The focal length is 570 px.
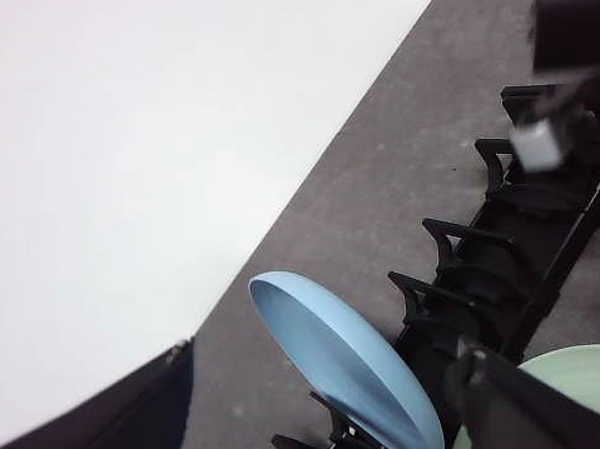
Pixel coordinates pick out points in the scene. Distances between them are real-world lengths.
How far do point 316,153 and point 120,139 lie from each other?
29.1 centimetres

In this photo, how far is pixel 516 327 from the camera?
448 mm

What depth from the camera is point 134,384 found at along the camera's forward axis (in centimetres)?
10.6

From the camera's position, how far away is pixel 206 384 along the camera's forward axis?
0.75m

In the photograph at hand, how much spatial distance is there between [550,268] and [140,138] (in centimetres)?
53.5

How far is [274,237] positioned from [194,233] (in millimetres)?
117

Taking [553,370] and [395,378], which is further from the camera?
[553,370]

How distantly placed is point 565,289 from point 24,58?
0.64 m

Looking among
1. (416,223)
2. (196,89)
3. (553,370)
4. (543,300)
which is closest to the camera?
(553,370)

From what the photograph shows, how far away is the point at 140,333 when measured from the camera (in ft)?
2.64

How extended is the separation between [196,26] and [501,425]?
753 millimetres

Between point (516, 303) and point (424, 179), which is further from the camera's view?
point (424, 179)

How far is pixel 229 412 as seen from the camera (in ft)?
2.25

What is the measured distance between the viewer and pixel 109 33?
0.72 m

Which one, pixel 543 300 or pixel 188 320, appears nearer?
pixel 543 300

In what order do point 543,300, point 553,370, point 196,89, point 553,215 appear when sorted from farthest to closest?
point 196,89, point 553,215, point 543,300, point 553,370

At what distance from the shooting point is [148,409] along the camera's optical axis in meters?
0.10

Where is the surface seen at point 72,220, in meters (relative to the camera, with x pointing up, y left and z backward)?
(0.004, 0.289, -0.740)

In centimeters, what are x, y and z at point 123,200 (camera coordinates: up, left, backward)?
(3.1, 23.3, -76.5)

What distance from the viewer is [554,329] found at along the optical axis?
456mm

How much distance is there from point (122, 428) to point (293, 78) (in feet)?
2.62

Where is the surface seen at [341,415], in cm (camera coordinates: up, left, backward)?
(-16.7, -3.6, -48.9)

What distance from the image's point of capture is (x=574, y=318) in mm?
449
